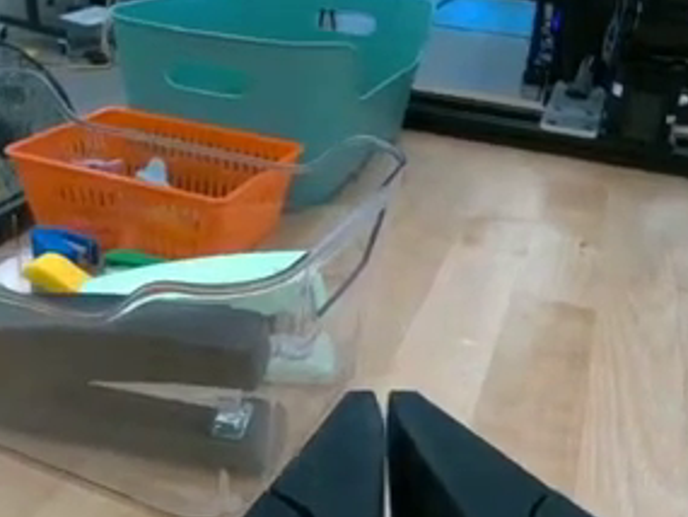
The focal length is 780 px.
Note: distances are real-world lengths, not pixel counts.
Let me check the distance from the spot at pixel (295, 109) to the spot at pixel (406, 134). Answer: ~23.2 cm
How far is the spot at pixel (56, 489) from me, looking through this camera? Answer: ~29.2 cm
Which is farther away in this picture, the spot at pixel (406, 134) or the spot at pixel (295, 109)? Answer: the spot at pixel (406, 134)
Please estimate how far the spot at pixel (590, 378) lies from the spot at pixel (150, 317). Answer: ~22.2 cm
In this picture, how far from the camera is the spot at pixel (150, 317)? Answer: ~27.9 cm
